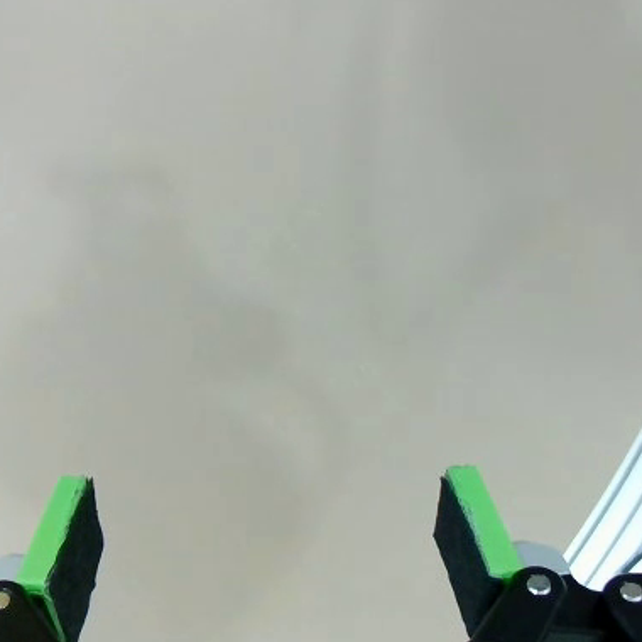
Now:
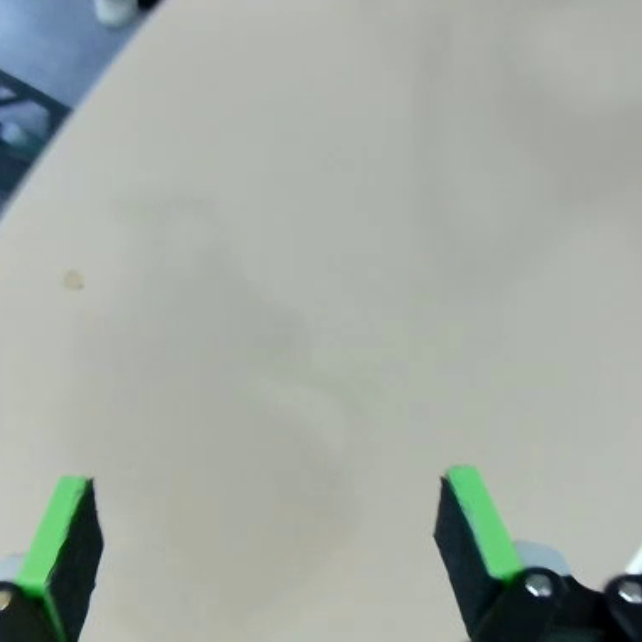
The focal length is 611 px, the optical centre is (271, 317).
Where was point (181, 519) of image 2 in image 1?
[32, 531]
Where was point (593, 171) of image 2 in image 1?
[498, 121]
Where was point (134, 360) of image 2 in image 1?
out of view
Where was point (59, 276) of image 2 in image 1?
out of view
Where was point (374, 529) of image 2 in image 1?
[243, 543]
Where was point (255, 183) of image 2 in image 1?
[101, 146]
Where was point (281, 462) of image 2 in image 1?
[134, 466]
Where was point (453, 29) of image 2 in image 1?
out of view
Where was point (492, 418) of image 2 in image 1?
[377, 412]
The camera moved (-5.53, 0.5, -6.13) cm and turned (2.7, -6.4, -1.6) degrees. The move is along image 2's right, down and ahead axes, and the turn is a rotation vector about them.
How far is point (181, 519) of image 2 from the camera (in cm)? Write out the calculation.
In image 1: (32, 531)
Lens distortion: too large to triangulate
Depth ≈ 44.7 cm
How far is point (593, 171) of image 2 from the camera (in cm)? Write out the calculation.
In image 1: (498, 121)
Lens distortion: too large to triangulate
Depth ≈ 42.2 cm
